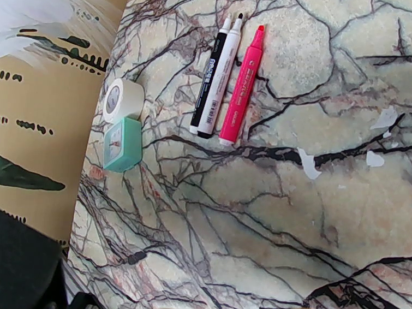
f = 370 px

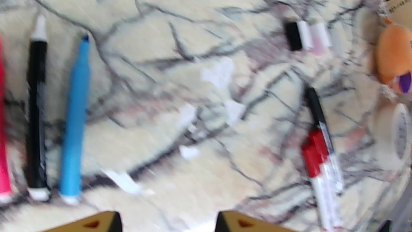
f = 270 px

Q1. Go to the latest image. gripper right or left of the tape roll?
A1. left

